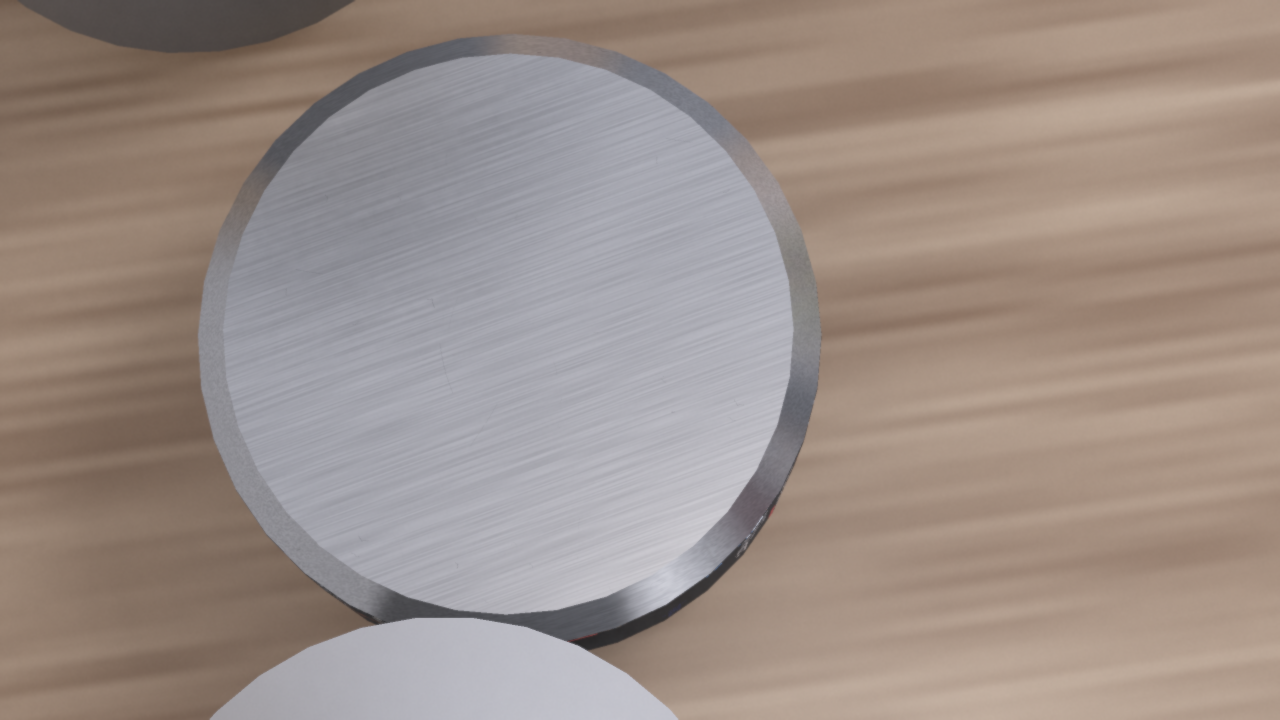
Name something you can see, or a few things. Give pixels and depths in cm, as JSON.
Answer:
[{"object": "can", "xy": [511, 340], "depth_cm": 37.7}]

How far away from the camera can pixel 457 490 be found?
0.374 metres

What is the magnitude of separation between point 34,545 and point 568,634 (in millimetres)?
86

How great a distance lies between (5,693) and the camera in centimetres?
40.4

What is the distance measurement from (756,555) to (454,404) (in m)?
0.057

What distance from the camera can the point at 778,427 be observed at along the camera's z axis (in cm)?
37.5

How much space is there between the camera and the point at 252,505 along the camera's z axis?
37.7 centimetres

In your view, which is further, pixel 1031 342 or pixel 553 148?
pixel 1031 342

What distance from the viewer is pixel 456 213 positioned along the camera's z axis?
380 millimetres

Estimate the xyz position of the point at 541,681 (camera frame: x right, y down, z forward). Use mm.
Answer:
(-10, 34, 293)

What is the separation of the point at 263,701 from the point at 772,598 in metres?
0.126

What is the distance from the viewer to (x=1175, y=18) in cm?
42.1

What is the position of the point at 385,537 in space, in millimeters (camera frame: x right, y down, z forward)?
(-34, 24, 373)

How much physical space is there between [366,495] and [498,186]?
46mm

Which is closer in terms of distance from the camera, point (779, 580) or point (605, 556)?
point (605, 556)

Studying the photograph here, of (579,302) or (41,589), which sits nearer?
(579,302)

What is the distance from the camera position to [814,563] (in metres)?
0.407

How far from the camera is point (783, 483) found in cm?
37.8
